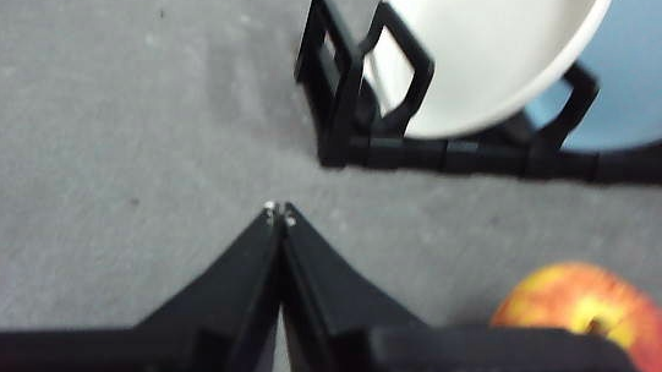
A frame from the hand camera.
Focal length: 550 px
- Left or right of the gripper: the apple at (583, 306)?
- right
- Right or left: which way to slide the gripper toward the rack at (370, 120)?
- right
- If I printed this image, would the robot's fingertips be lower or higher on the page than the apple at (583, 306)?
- higher
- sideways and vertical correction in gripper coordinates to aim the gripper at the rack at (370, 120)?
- 6.2 centimetres right, then 6.8 centimetres down
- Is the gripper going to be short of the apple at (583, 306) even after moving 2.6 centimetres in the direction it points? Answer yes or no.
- yes
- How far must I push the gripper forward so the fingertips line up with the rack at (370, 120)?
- around 23.8 centimetres
